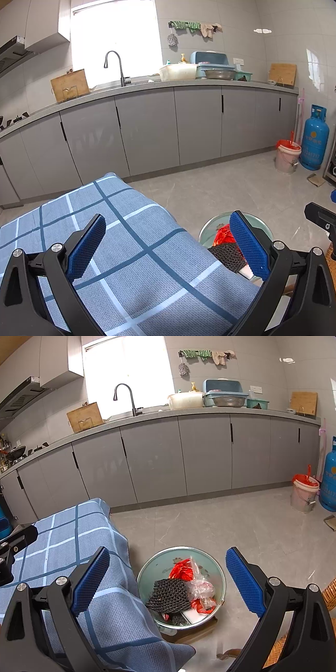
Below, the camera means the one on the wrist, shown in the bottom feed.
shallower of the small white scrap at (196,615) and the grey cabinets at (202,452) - The small white scrap
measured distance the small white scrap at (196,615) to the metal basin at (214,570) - 13.1 centimetres
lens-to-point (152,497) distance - 135.6 centimetres
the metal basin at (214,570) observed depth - 38.1 centimetres
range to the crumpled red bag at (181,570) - 43.3 centimetres
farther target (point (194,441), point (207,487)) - Point (207,487)
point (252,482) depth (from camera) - 133.1 centimetres
